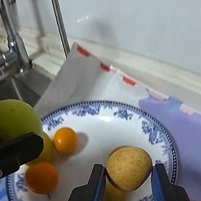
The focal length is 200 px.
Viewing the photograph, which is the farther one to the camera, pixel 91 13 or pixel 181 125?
pixel 91 13

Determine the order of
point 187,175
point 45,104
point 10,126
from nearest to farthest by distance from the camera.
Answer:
point 10,126, point 187,175, point 45,104

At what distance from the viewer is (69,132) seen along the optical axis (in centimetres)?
26.2

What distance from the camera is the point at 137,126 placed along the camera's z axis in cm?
27.6

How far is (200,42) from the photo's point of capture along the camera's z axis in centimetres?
23.3

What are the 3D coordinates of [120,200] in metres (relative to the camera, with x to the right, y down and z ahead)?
(0.018, 0.103, 0.191)

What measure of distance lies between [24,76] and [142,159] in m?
0.478

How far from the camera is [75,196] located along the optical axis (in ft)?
0.292

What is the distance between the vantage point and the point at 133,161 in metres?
0.112

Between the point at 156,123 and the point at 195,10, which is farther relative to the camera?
the point at 156,123

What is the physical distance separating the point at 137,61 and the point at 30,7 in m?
0.404

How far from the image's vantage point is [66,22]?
1.451ft

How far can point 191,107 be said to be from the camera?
278 millimetres

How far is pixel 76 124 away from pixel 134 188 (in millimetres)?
201

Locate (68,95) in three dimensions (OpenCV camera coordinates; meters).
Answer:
(-0.053, -0.009, 0.328)

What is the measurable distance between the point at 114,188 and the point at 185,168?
0.303ft

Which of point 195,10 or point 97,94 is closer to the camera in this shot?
point 195,10

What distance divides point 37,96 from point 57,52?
0.492 feet

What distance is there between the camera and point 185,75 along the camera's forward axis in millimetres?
280

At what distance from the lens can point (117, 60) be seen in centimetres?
36.3

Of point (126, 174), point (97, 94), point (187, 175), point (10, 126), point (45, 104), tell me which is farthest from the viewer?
point (97, 94)

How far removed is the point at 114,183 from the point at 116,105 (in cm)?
20.2

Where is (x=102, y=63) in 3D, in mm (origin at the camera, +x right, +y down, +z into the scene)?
(2, -63, 339)
